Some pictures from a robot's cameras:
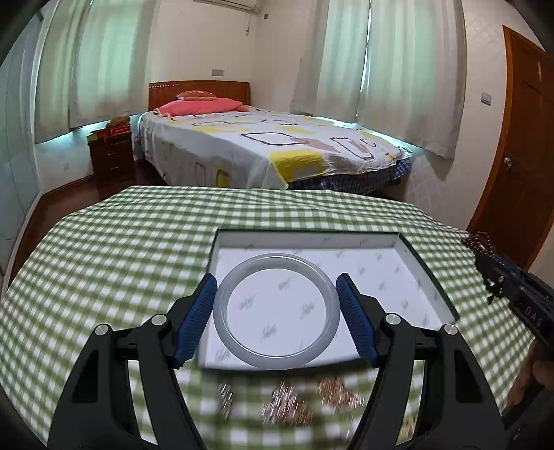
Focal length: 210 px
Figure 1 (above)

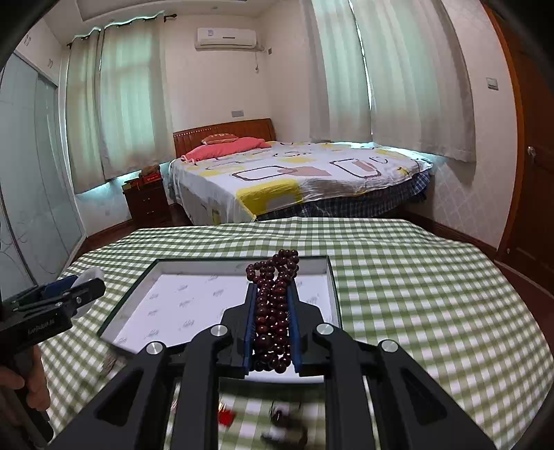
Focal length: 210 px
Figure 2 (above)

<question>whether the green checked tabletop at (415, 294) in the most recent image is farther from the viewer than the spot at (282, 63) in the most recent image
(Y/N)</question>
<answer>N</answer>
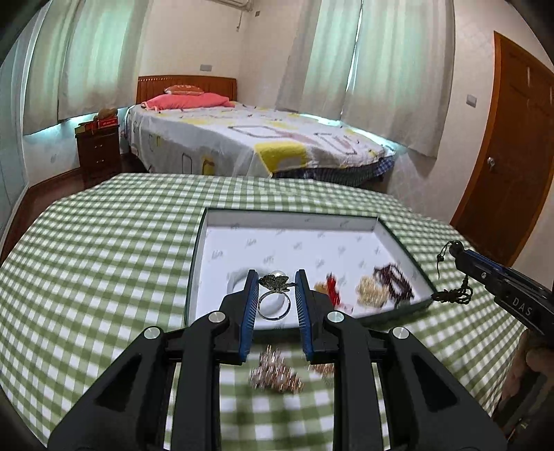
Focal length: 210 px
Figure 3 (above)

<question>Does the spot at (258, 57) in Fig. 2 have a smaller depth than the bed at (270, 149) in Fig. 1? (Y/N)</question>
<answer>N</answer>
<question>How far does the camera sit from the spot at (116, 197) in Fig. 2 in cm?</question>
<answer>201.4 cm</answer>
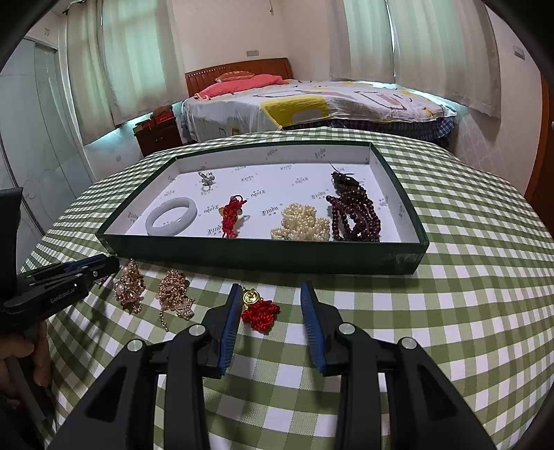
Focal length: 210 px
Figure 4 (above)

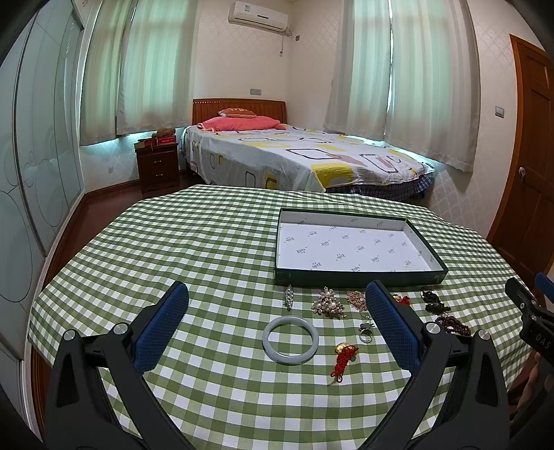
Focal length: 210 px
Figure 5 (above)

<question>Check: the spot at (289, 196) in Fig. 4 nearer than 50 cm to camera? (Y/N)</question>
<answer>Y</answer>
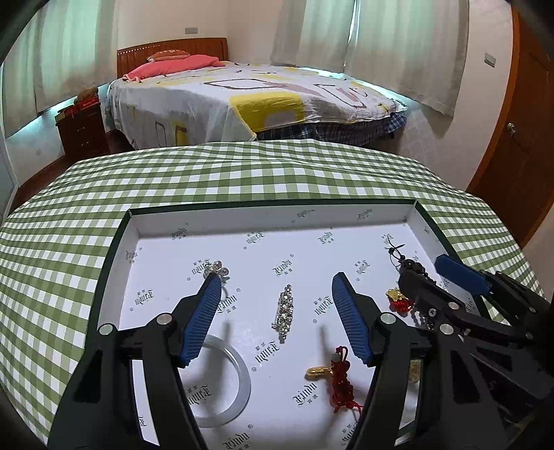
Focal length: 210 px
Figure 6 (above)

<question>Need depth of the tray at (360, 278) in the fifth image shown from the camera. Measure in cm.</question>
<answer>30.7 cm</answer>
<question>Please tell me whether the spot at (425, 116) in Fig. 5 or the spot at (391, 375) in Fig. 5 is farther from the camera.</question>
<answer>the spot at (425, 116) in Fig. 5</answer>
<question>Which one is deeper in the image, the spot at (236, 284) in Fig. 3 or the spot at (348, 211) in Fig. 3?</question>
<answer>the spot at (348, 211) in Fig. 3</answer>
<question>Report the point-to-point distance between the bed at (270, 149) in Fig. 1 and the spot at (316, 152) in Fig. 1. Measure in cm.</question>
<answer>15.7 cm</answer>
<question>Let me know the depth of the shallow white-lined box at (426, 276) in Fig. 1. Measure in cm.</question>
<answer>27.8 cm</answer>
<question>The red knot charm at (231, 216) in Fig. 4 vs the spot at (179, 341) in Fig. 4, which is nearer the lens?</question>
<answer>the spot at (179, 341) in Fig. 4</answer>
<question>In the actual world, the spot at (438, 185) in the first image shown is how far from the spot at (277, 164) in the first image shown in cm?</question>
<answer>150.3 cm</answer>
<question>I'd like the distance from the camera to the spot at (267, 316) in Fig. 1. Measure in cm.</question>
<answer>23.5 cm</answer>
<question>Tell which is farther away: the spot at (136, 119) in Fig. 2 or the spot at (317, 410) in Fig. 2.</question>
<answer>the spot at (136, 119) in Fig. 2</answer>
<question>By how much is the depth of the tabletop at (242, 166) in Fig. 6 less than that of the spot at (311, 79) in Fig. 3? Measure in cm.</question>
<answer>138.3 cm</answer>
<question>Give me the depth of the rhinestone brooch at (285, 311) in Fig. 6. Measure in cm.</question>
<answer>15.5 cm</answer>
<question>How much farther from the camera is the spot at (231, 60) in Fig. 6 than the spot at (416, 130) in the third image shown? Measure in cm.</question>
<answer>75.5 cm</answer>
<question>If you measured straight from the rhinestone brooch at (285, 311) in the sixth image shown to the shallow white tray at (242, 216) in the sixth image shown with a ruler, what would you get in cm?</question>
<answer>9.5 cm</answer>
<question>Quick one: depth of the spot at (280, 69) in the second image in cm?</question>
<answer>211.0 cm</answer>
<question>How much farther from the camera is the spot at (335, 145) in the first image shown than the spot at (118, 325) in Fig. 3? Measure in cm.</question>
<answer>74.4 cm</answer>
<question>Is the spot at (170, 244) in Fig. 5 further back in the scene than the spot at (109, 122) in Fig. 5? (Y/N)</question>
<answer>N</answer>
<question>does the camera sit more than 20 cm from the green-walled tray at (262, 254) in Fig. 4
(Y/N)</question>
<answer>N</answer>
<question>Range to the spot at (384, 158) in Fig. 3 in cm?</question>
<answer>140.1 cm</answer>
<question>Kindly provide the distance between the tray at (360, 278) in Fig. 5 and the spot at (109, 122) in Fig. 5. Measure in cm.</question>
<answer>249.4 cm</answer>
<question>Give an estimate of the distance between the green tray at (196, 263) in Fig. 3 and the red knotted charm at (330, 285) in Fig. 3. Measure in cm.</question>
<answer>16.6 cm</answer>
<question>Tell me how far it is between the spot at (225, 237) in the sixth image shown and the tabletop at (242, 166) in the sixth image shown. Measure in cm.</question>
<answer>12.7 cm</answer>
